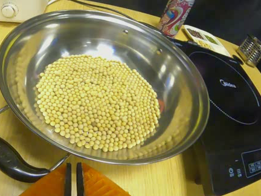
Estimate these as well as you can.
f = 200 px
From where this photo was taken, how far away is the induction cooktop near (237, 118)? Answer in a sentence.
The camera's distance to the induction cooktop near (237, 118) comes out to 28.4 cm.

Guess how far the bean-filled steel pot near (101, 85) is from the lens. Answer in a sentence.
The depth at the bean-filled steel pot near (101, 85) is 25.5 cm.

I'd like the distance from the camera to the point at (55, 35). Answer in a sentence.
From where the picture was taken, the point at (55, 35) is about 25.1 cm away.

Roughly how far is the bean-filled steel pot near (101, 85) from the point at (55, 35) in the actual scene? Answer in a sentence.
The point at (55, 35) lies at a distance from the bean-filled steel pot near (101, 85) of about 10.8 cm.

